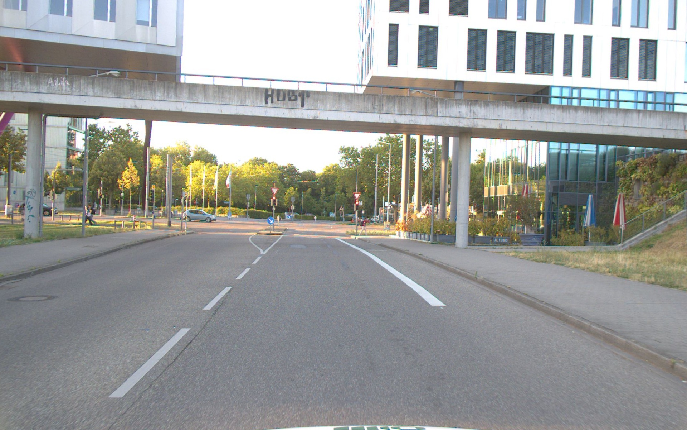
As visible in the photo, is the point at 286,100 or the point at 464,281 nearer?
the point at 464,281

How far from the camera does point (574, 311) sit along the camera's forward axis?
27.7ft

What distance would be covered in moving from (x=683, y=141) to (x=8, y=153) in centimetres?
6177

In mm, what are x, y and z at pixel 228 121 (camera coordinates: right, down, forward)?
(-6013, -4271, 28873)

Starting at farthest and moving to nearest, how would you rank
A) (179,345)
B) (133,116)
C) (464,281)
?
(133,116)
(464,281)
(179,345)

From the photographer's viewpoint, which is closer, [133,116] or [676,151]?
[133,116]

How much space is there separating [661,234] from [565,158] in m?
24.8

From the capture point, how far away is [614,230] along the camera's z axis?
31.8 m

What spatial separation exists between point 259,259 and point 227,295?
335 inches

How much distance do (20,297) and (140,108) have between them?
17.3 metres

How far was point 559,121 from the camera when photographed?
89.8ft

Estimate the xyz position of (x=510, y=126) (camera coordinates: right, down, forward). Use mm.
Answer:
(7719, -3877, 27625)

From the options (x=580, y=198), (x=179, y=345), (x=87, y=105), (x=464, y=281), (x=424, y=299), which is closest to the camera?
(x=179, y=345)

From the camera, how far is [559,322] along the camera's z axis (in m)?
8.18

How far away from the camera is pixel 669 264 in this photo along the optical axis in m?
15.8

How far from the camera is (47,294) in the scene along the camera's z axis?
35.4ft

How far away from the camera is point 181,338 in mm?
7025

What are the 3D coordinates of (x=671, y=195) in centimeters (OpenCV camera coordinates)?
(1898, -90, 3406)

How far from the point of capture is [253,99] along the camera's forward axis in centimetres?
2660

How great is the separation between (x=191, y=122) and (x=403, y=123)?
10.9 m

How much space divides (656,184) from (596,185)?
506 centimetres

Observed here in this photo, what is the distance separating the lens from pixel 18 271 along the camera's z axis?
1368cm

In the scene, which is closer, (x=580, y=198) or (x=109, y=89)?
(x=109, y=89)
